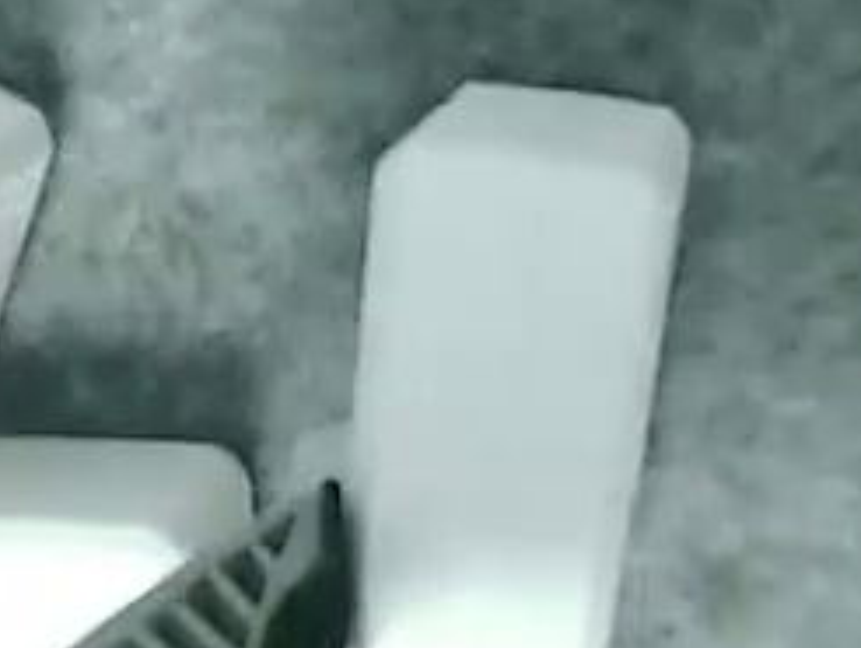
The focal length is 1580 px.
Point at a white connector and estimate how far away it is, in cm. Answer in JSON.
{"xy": [19, 544], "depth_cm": 14.4}
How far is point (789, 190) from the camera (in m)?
0.14
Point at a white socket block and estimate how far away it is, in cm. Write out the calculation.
Pixel: (526, 204)
Endpoints: (356, 426), (643, 467)
Apparent span = sqrt((643 - 356)**2 + (467 - 426)**2) = 290 px
Actual span ~ 2.3 cm
Depth = focal length * actual span / apparent span = 1580 * 2.3 / 290 = 12.5 cm
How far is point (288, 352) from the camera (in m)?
0.16
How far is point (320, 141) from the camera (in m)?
0.15
